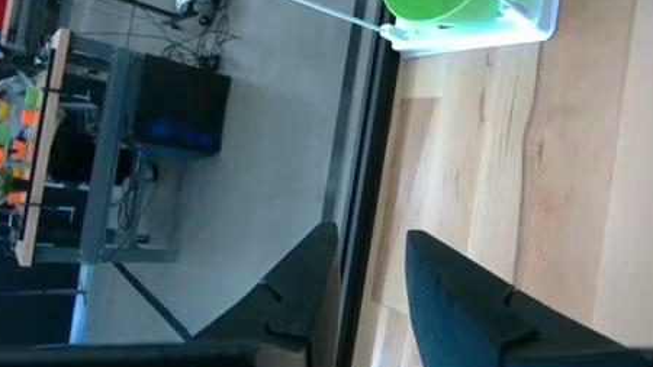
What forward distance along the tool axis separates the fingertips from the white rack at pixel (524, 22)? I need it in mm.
219 millimetres
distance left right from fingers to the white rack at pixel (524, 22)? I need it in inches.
4.5 inches right
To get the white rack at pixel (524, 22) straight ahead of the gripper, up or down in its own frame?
up
